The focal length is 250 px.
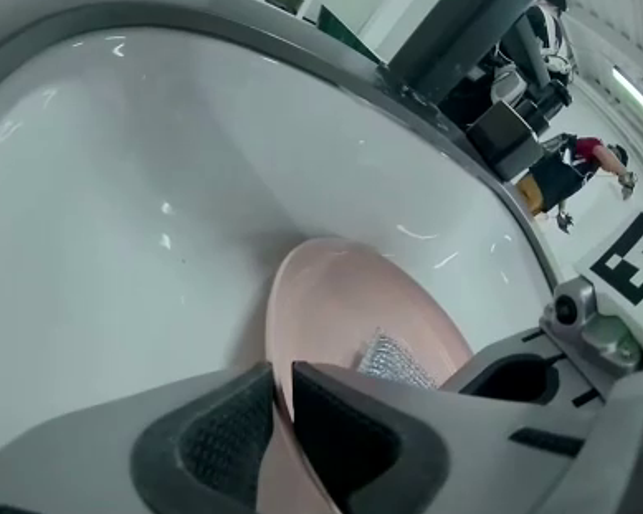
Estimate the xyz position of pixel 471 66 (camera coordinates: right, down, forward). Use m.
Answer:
(0.122, -0.143, 0.154)

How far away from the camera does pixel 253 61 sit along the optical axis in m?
0.099

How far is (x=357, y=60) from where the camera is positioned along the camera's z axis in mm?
158

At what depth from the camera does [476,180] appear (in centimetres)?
23.2

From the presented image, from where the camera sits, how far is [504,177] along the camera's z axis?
0.275 meters

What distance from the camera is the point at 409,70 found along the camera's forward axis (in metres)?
0.159

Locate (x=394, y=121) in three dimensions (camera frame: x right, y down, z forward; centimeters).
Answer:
(5.3, -9.2, 15.9)

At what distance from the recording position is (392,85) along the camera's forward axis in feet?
0.545

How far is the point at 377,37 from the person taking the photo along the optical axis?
207.5 centimetres

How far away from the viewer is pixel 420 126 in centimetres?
16.8

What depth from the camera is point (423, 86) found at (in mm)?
165

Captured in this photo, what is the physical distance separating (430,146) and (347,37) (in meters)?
2.176

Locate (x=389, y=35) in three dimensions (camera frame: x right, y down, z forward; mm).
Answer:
(820, -2329, 2120)
